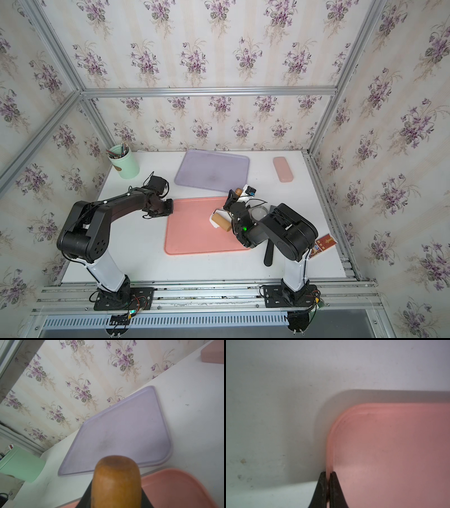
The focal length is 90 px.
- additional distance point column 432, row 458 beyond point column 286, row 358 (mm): 51
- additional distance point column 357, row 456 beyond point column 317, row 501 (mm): 40
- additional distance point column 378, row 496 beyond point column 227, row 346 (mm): 59
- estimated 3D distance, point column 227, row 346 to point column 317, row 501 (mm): 118
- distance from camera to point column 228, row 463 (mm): 73
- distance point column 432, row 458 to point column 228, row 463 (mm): 208
